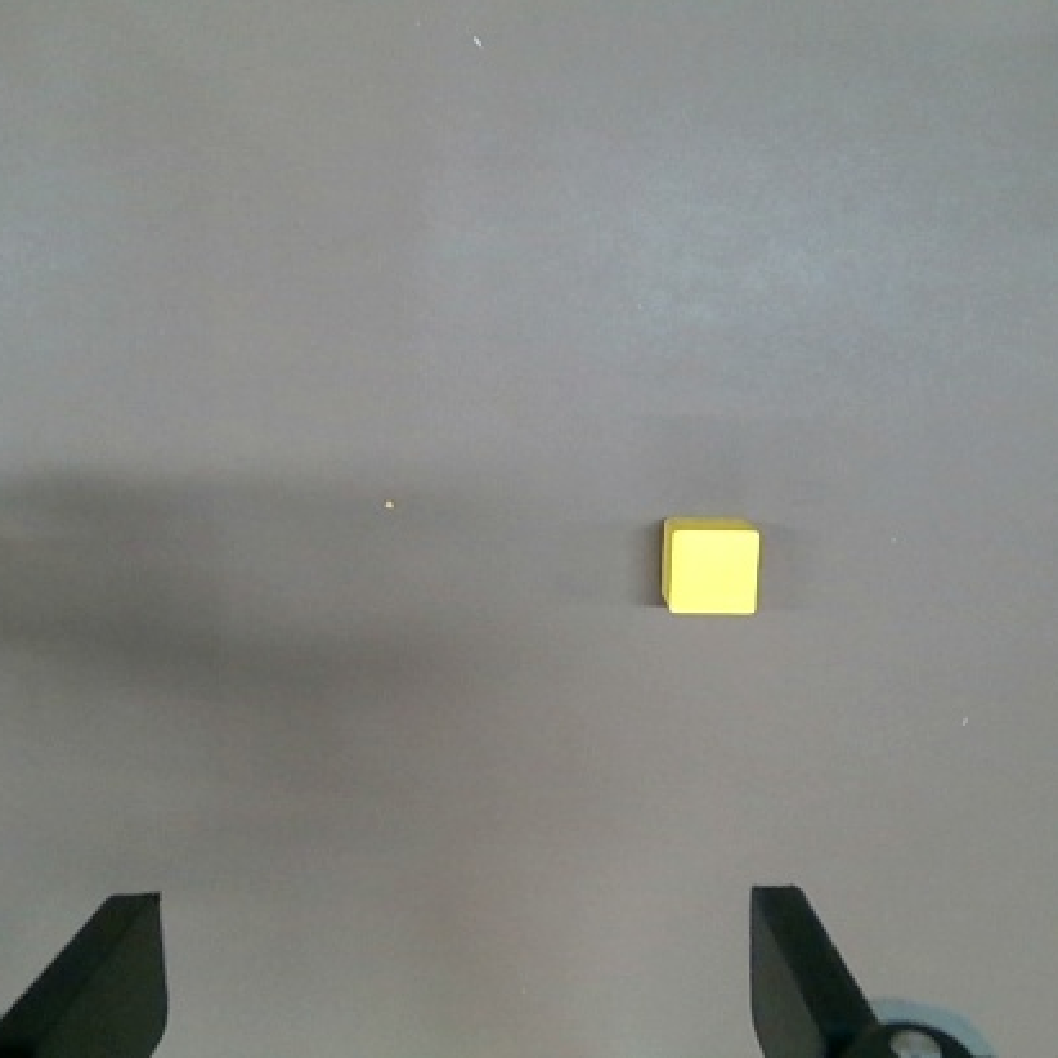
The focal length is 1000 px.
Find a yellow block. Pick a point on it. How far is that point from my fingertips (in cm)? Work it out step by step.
Where the fingertips would meet: at (458, 907), depth ≈ 16.4 cm
Yellow block: at (711, 570), depth ≈ 57.0 cm
Forward = object depth − fingertip depth = 57.0 − 16.4 = 40.6 cm
Right of the fingertips ≈ 11.8 cm
Down from the fingertips ≈ -4.5 cm
Total distance = √(forward² + right² + down²) = √(40.6² + 11.8² + (-4.5)²) = 42.5 cm
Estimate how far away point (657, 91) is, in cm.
56.5
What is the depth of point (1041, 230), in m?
0.571
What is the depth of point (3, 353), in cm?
61.0
